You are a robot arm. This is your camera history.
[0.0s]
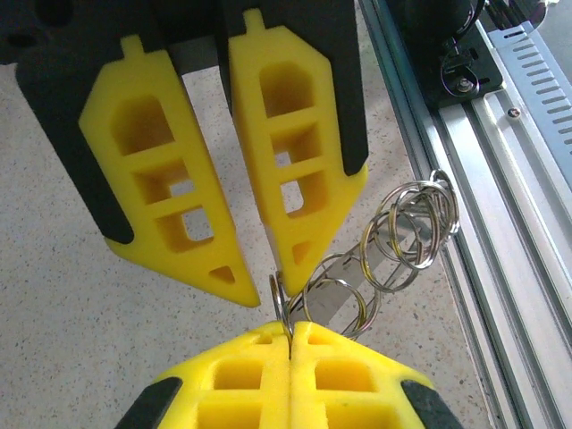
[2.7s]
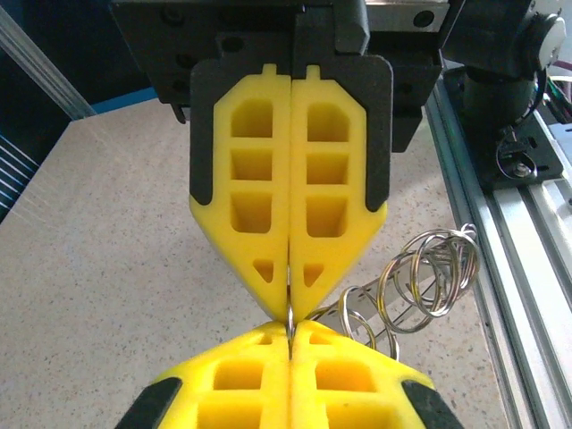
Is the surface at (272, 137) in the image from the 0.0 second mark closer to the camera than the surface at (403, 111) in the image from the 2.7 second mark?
Yes.
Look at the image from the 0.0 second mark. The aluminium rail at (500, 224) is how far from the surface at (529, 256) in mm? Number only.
32
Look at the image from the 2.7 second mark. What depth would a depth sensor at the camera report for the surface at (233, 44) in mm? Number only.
98
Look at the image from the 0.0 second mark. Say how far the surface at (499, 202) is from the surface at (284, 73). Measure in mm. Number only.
285
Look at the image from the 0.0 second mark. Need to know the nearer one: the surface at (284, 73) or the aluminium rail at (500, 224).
surface at (284, 73)
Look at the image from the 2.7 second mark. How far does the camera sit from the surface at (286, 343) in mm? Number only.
77
